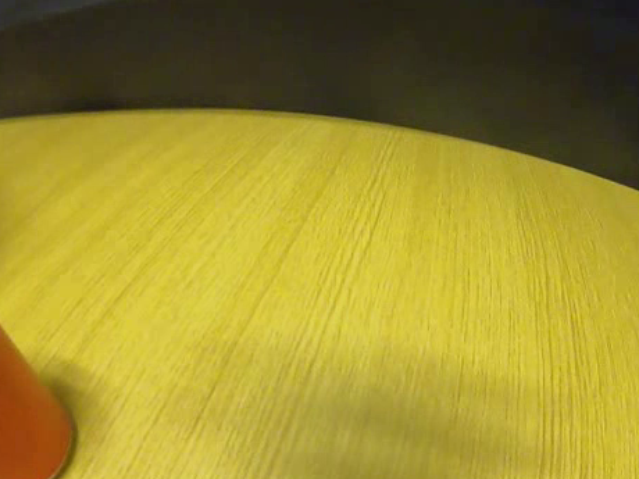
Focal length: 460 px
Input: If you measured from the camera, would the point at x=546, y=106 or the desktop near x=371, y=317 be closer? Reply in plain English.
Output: Should be the desktop near x=371, y=317.
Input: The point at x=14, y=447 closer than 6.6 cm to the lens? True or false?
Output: false
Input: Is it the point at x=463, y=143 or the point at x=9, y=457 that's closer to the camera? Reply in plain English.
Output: The point at x=9, y=457 is closer to the camera.
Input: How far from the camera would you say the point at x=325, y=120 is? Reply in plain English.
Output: Estimated at 48.8 cm.
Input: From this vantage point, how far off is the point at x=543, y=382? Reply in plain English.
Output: I'd say 20.4 cm.
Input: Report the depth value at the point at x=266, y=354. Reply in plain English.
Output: Maybe 21.0 cm.
